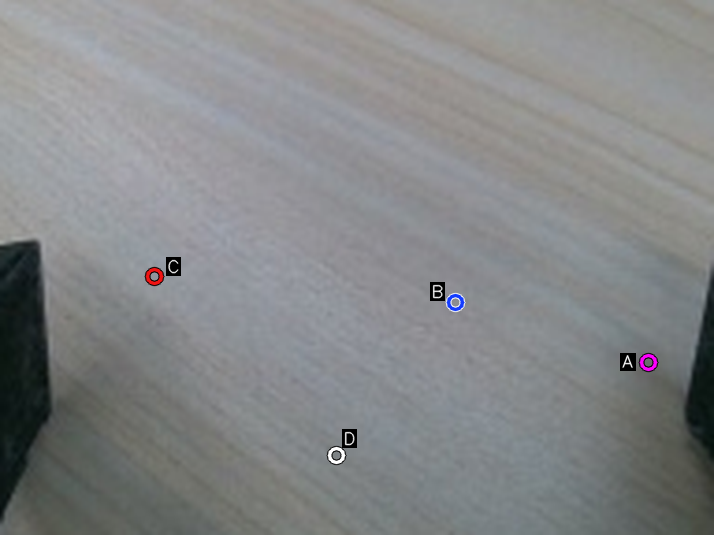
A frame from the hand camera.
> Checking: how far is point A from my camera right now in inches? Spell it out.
Four inches.
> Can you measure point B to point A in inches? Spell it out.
One inch.
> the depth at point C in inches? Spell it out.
Four inches.
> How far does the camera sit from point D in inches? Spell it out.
Four inches.
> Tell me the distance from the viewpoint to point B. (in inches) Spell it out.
Four inches.
